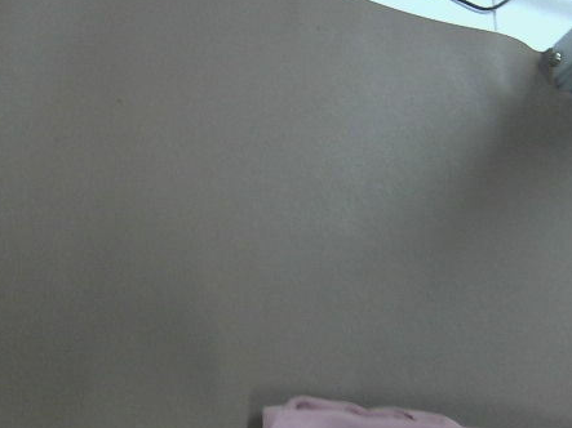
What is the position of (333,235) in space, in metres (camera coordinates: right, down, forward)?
(0.023, 0.010, 0.290)

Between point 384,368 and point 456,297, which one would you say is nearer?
point 384,368

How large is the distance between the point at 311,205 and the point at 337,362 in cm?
7.6

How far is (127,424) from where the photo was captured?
22.9 cm

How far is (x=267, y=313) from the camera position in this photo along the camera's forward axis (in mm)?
264

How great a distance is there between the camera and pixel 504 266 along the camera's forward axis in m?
0.31

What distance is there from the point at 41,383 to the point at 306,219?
5.33 inches

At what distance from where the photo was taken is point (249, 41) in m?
0.33

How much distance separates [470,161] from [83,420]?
0.773ft

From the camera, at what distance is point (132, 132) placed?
0.924 ft

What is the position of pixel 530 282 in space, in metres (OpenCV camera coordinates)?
(0.126, 0.036, 0.312)

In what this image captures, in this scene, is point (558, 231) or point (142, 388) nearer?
point (142, 388)

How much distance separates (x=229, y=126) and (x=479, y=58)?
0.17m

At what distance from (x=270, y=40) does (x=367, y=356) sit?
0.576ft

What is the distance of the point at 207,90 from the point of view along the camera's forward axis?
0.30 meters

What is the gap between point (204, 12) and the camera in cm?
32.4

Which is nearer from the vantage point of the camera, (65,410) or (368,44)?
(65,410)

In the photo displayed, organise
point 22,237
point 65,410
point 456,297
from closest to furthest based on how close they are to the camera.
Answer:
1. point 65,410
2. point 22,237
3. point 456,297

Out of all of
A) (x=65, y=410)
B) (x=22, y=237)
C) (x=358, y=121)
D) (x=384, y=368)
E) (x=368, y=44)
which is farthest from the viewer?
(x=368, y=44)

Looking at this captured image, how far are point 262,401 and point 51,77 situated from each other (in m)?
0.18

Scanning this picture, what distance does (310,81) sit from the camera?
325 mm

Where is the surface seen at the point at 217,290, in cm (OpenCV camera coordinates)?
(-3.0, 3.4, 26.2)

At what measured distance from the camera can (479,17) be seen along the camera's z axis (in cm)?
55.8
